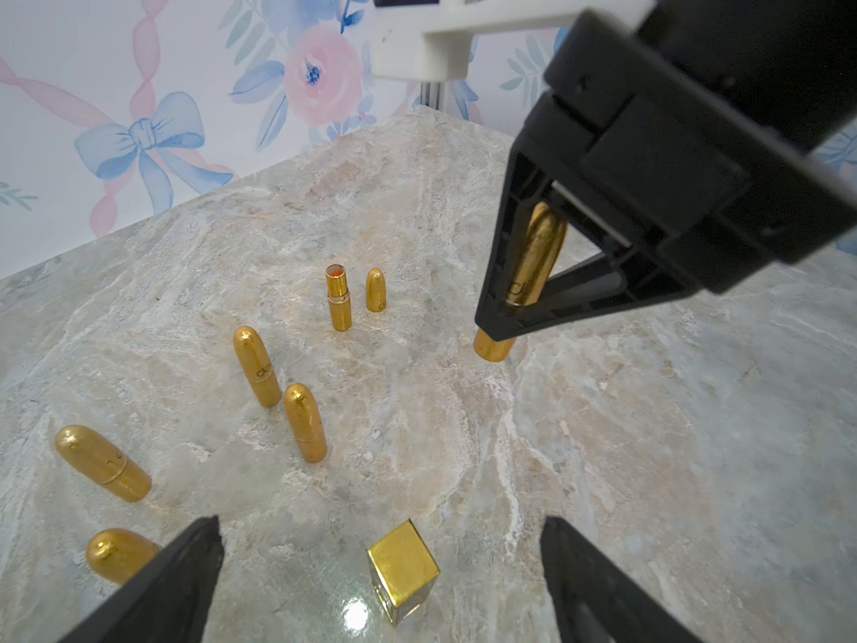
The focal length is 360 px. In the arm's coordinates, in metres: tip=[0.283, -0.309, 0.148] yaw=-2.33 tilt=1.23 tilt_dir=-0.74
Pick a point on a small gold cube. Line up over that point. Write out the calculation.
Small gold cube: pixel (405, 570)
Going straight down, the gripper lands at: (388, 585)
Gap right in the picture ~ 0.007 m
Gap up in the picture ~ 0.005 m
Picture right, in the arm's axes = (cos(yaw), sin(yaw)) = (cos(-2.33), sin(-2.33)) = (-0.688, -0.725)
Picture up, in the arm's axes = (-sin(yaw), cos(yaw)) = (0.725, -0.688)
Move = gap right * picture right + gap up * picture up = 0.007 * (-0.688, -0.725) + 0.005 * (0.725, -0.688) = (-0.001, -0.009) m
Goal = tip + move = (0.283, -0.309) + (-0.001, -0.009) = (0.282, -0.318) m
Length of the move = sqrt((-0.001)**2 + (-0.009)**2) = 0.009 m
Lined up before the move (within 0.02 m)? 0.009 < 0.02, so yes
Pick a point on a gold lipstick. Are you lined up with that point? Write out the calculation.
Gold lipstick: pixel (251, 351)
Going straight down, the gripper lands at: (388, 585)
Gap right in the picture ~ -0.090 m
Gap up in the picture ~ 0.125 m
Picture right, in the arm's axes = (cos(yaw), sin(yaw)) = (cos(-2.33), sin(-2.33)) = (-0.688, -0.725)
Picture up, in the arm's axes = (-sin(yaw), cos(yaw)) = (0.725, -0.688)
Move = gap right * picture right + gap up * picture up = -0.090 * (-0.688, -0.725) + 0.125 * (0.725, -0.688) = (0.153, -0.021) m
Goal = tip + move = (0.283, -0.309) + (0.153, -0.021) = (0.436, -0.330) m
Length of the move = sqrt(0.153**2 + (-0.021)**2) = 0.154 m
Lined up (within 0.02 m)? 0.154 >= 0.02, so no
